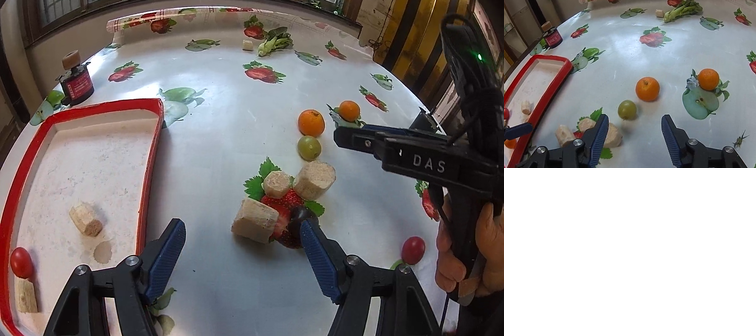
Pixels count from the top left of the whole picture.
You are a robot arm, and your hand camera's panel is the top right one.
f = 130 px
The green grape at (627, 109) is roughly 1.1 inches across.
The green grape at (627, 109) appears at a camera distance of 6.7 inches.
